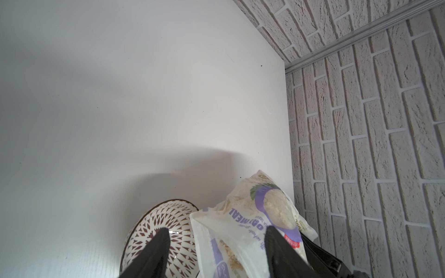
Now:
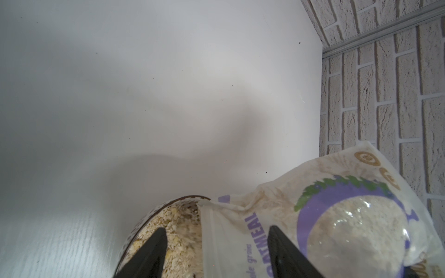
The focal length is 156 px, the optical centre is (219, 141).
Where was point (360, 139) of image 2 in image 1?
[323, 139]
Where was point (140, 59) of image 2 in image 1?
[129, 106]
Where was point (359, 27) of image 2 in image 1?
[311, 47]
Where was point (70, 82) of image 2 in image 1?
[81, 131]
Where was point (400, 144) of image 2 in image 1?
[353, 140]
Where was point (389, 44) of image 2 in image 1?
[335, 60]
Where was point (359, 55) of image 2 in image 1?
[314, 69]
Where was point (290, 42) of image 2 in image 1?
[252, 67]
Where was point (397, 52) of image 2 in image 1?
[341, 66]
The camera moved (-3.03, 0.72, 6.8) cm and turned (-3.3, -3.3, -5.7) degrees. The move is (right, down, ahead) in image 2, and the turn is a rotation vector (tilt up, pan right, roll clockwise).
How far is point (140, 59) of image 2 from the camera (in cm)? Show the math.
Same point in image 1: (129, 106)
Lens distortion: small, but non-square pixels can throw off triangulation
Depth ~ 16.5 cm
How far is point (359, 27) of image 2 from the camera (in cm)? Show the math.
Same point in image 1: (311, 47)
Lens distortion: small, but non-square pixels can throw off triangulation
Depth ~ 53.9 cm
